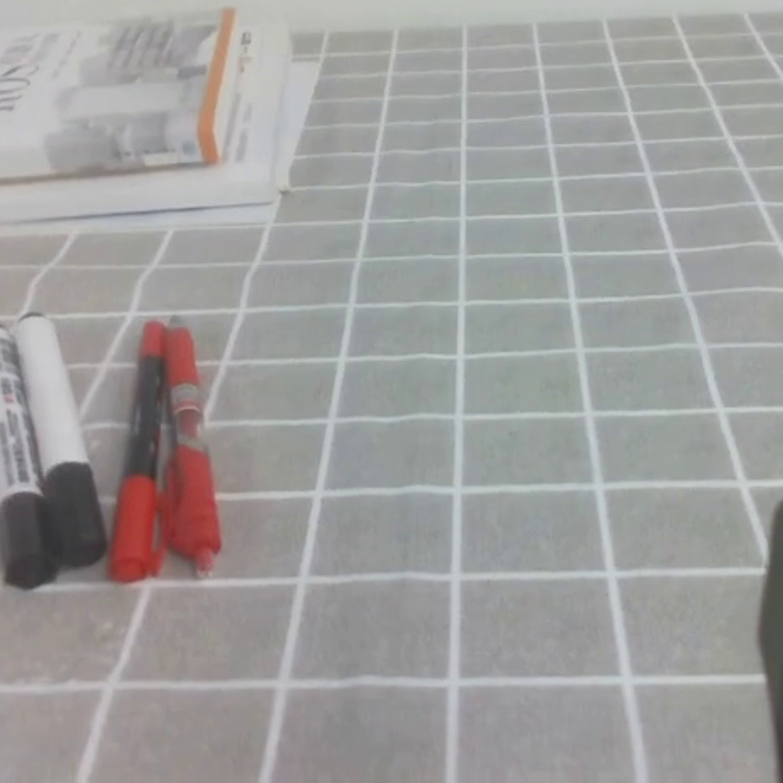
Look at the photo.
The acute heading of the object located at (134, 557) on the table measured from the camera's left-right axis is 84 degrees.
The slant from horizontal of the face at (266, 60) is 19 degrees.
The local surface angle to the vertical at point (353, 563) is 90 degrees.
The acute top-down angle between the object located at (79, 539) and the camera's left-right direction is 69 degrees.
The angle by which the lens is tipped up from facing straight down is 53 degrees.
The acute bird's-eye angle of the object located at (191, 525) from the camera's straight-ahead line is 9 degrees.
